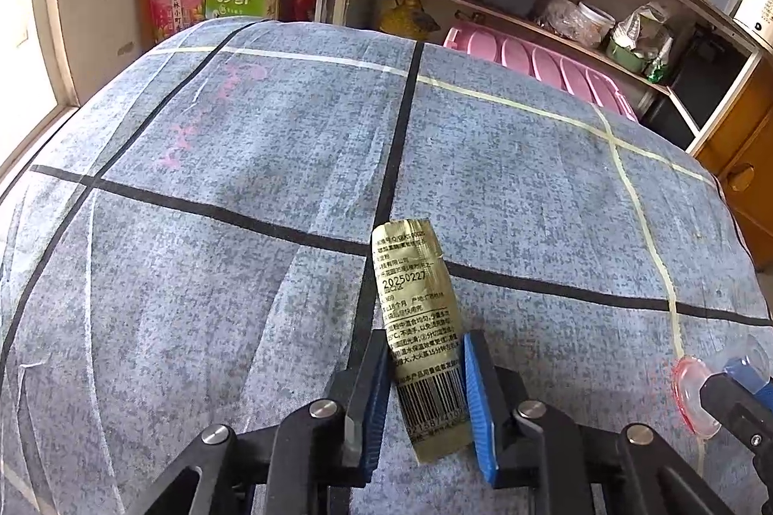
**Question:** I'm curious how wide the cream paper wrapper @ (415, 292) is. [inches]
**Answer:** About 1in.

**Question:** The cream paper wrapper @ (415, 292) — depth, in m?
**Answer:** 0.12m.

